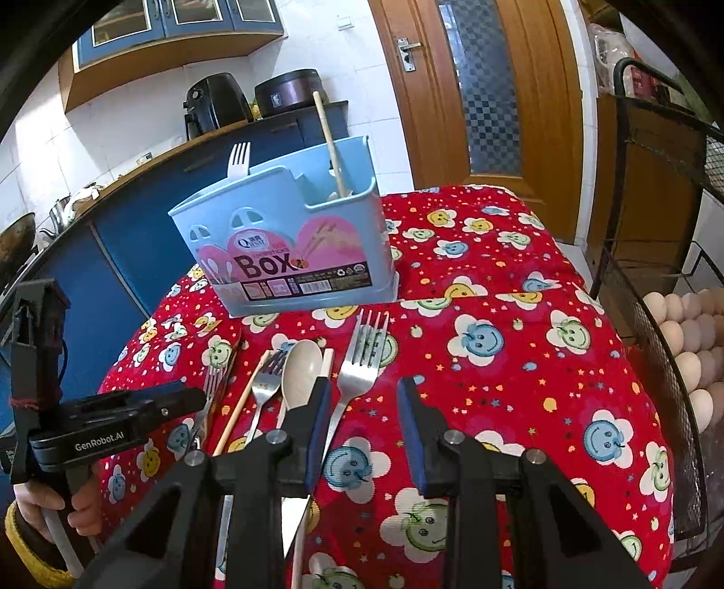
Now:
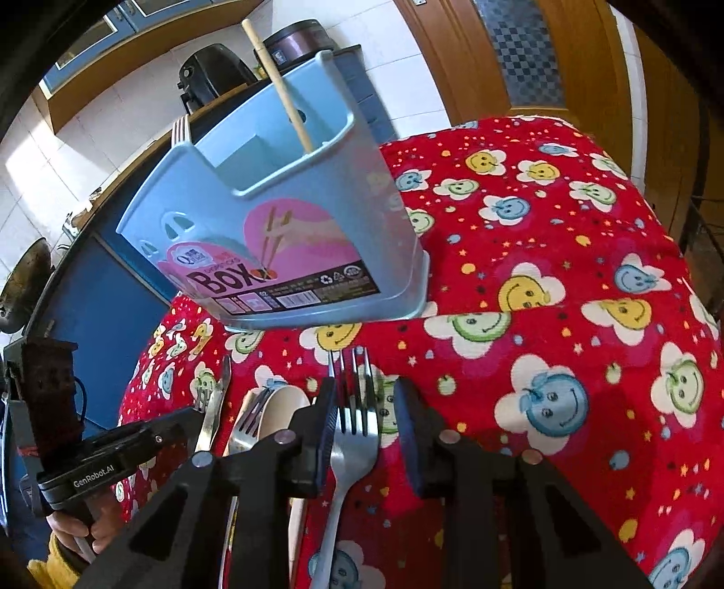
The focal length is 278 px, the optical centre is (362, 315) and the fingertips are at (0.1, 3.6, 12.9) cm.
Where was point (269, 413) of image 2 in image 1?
[291, 358]
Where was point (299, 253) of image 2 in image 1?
[330, 252]
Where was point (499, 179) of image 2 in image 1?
[450, 229]
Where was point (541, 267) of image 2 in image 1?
[472, 279]
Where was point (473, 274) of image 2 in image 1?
[428, 283]
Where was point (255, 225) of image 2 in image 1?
[309, 229]
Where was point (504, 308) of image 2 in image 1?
[448, 297]
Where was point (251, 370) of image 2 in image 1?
[268, 337]
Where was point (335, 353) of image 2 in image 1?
[342, 320]
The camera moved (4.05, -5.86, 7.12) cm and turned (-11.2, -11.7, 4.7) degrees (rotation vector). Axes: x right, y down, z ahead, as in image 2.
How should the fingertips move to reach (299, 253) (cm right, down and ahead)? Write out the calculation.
In image 1: (330, 252)
Lens distortion: small
Without the rotation = (330, 252) rotated by (11.2, 11.7, -4.7) degrees = (379, 192)
Parallax in x = 379 - 299 = 80 px
Pixels from centre = 379 - 362 = 17 px
Depth = (focal length * move right - pixels from centre * move ahead) / parallax = (278 * 4.05 - 17 * 7.12) / 80 = (1125.9 - 121.04) / 80 = 1004.86 / 80 = 12.6 cm
Right of the camera ≈ -3.0 cm
Down from the camera ≈ -2.9 cm
Offset = (right, down, depth) - fingertips = (-3.0, -2.9, 12.6) - (0.1, 3.6, 12.9) = (-3.1, -6.5, -0.3) cm
Would the fingertips close on that exact spot? no
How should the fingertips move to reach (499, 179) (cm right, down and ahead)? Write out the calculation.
In image 1: (450, 229)
Lens distortion: too large to triangulate
Estimated depth ≈ 18.9 cm
Right of the camera ≈ 11.3 cm
Down from the camera ≈ -11.2 cm
Offset = (right, down, depth) - fingertips = (11.3, -11.2, 18.9) - (0.1, 3.6, 12.9) = (11.2, -14.8, 6.0) cm
Would the fingertips close on that exact spot? no
